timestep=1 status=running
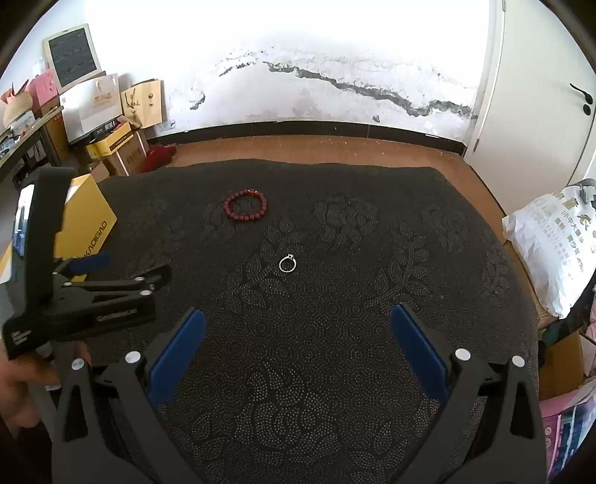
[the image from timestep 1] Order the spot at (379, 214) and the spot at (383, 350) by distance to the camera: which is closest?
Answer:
the spot at (383, 350)
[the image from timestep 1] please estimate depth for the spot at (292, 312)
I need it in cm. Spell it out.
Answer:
twenty-two centimetres
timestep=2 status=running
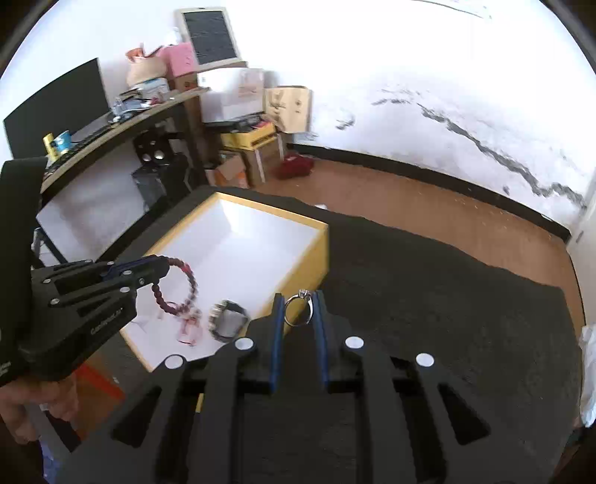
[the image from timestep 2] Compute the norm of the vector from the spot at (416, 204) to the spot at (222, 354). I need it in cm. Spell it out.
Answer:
one hundred thirty-eight centimetres
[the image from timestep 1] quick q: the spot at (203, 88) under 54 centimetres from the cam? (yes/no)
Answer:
no
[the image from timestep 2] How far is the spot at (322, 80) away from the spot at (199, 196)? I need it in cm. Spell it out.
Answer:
one hundred twenty-one centimetres
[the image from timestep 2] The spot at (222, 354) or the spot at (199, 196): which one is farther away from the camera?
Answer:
the spot at (199, 196)
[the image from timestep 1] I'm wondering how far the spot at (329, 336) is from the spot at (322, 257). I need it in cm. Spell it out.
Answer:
nine centimetres
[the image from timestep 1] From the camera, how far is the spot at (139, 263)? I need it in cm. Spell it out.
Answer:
twenty-six centimetres
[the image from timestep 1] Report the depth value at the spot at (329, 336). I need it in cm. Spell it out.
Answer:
twenty-one centimetres
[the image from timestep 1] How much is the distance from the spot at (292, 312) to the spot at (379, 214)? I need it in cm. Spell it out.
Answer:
eighteen centimetres
